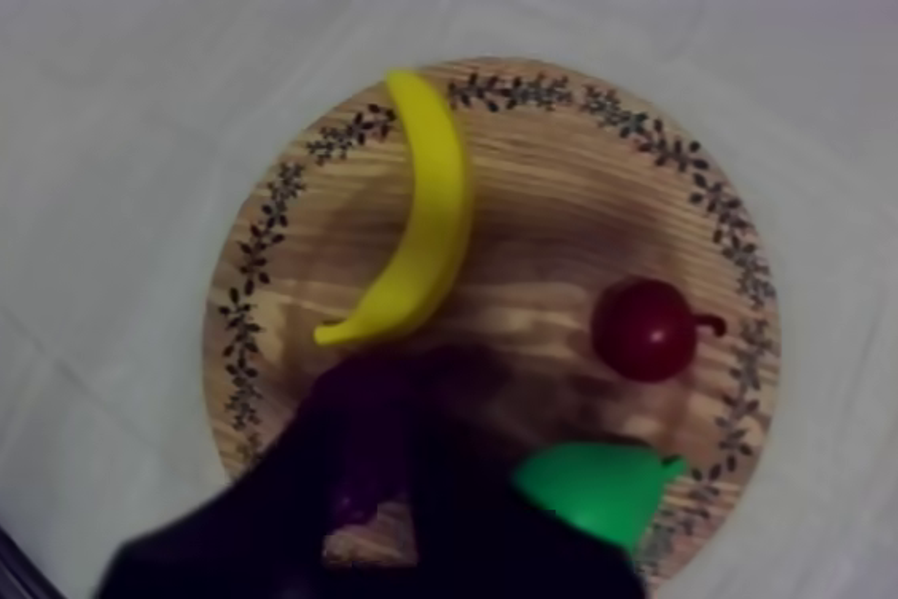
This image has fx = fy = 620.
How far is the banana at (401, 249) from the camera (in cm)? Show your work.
Real size ≈ 12.9 cm
Opposite edges: (376, 341), (444, 97)
Apparent size = √((444 - 376)² + (341 - 97)²) = 253 px
Depth = focal length × real size / apparent size = 620 × 12.9 / 253 = 31.6 cm
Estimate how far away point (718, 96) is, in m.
0.31
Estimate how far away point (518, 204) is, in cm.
32.0
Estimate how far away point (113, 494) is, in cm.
34.8
